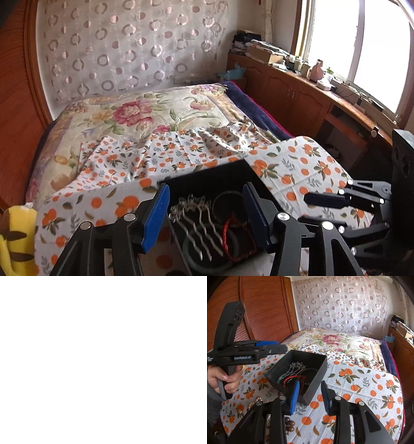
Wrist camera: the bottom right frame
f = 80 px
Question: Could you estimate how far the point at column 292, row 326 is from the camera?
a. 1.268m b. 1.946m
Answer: a

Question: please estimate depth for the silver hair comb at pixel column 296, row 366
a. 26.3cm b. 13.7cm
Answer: a

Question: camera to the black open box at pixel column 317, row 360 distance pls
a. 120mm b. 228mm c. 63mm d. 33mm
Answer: b

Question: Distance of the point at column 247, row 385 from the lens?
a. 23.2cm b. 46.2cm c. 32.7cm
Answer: a

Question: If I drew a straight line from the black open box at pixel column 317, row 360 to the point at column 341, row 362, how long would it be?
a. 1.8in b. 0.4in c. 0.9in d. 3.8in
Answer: d

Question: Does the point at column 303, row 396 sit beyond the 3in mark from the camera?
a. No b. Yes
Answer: b

